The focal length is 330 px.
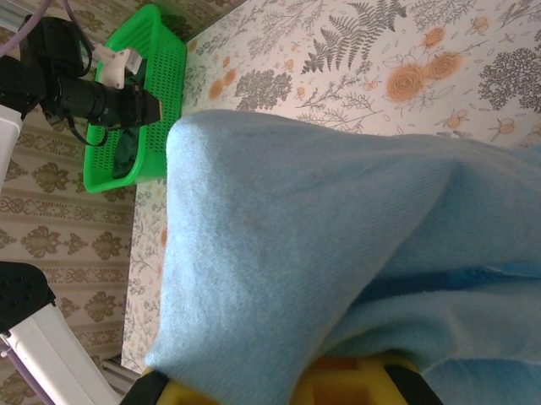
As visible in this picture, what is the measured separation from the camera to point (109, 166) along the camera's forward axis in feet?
2.506

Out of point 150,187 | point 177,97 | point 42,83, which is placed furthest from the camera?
point 150,187

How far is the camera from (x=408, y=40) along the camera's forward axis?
38.7 cm

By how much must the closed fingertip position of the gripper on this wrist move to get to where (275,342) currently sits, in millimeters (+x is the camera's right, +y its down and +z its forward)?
(-1, -12, -37)

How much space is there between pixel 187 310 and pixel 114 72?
0.567m

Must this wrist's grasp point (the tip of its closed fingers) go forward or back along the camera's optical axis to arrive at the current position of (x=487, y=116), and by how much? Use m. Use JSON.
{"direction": "forward", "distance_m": 0.229}

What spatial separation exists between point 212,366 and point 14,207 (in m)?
0.793

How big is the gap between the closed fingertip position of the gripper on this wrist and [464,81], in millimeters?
356

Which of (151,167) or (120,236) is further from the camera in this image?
(120,236)

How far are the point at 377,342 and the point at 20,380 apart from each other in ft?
2.725

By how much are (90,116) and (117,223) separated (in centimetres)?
39.3

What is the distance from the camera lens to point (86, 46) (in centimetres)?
48.4

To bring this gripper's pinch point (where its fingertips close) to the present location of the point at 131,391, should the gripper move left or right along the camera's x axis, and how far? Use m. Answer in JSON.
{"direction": "left", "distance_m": 0.025}

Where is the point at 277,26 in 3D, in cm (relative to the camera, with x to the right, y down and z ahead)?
(0.8, -29.0, 54.1)

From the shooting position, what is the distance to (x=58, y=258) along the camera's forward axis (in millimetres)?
711

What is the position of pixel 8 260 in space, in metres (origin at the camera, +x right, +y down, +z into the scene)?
(-0.523, 0.115, 0.644)

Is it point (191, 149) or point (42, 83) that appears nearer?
point (191, 149)

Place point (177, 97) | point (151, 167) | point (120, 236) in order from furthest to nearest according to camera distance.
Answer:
point (120, 236), point (177, 97), point (151, 167)

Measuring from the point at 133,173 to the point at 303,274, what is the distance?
59.2cm

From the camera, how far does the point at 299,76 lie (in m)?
0.491

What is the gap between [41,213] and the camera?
0.696m

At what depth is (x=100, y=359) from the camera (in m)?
0.750

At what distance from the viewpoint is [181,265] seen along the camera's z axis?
0.069 m

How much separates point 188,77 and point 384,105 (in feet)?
1.518

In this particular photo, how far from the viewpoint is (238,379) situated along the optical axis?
57 millimetres

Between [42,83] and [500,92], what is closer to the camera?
[500,92]

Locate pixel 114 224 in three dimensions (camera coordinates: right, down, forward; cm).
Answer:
(-39.2, 5.4, 81.2)
